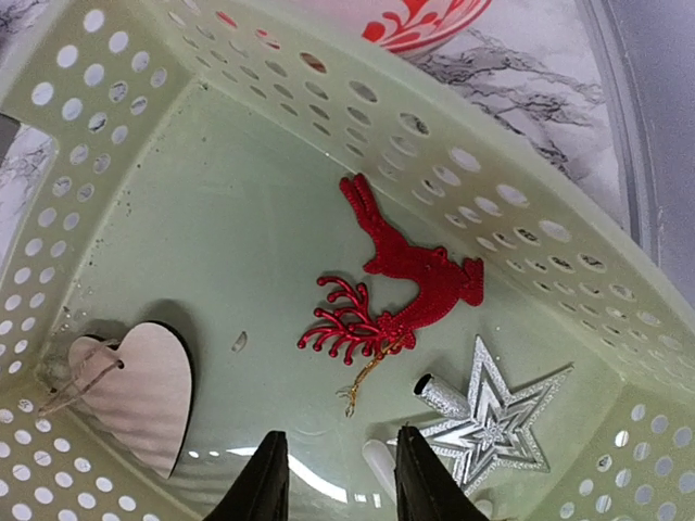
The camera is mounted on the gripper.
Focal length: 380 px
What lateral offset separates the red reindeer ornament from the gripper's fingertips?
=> 0.044 meters right.
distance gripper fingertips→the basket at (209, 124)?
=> 0.140 meters.
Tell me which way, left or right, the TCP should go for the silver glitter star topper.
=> Right.
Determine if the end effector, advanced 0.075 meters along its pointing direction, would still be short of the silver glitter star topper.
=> No.
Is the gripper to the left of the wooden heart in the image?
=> No.
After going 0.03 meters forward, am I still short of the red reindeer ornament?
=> Yes.
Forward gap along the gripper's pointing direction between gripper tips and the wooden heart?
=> 0.043 meters.
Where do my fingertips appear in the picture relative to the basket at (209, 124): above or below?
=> Below.
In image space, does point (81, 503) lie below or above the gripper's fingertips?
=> Below.
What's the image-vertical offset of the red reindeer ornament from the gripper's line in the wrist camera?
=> 0.012 meters up.
